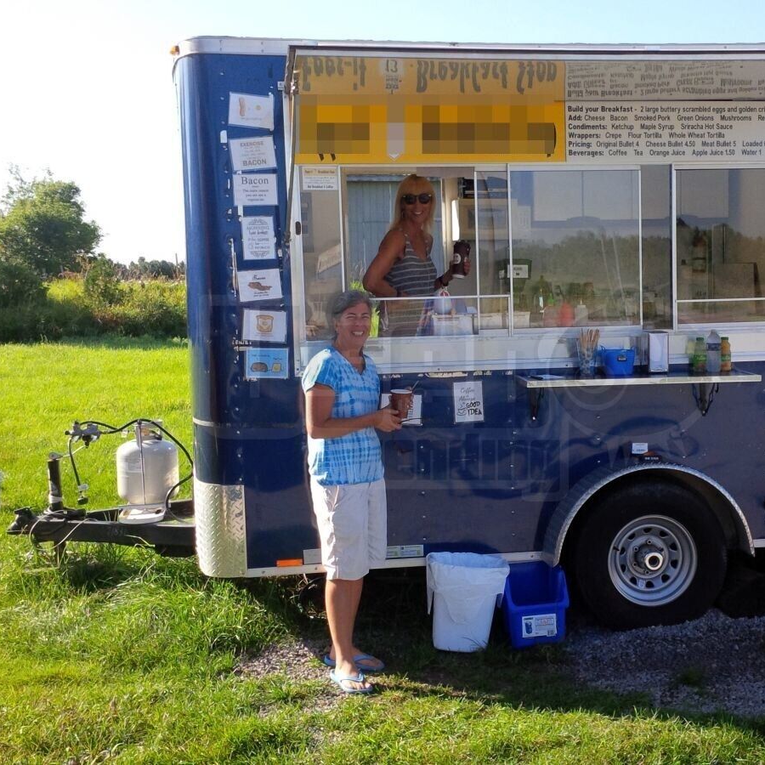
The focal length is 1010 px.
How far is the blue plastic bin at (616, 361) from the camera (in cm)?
480.9
